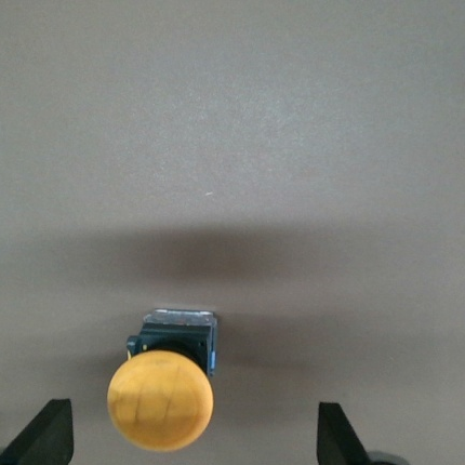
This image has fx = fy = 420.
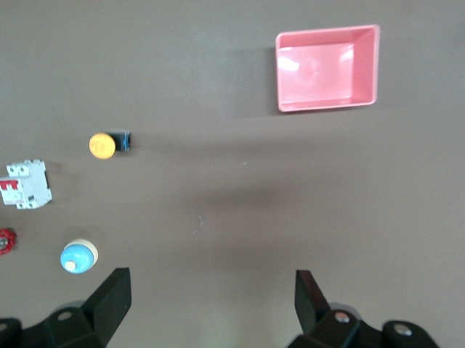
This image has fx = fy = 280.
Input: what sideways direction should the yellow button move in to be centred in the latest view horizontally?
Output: right
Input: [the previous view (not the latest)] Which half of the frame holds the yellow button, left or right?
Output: left
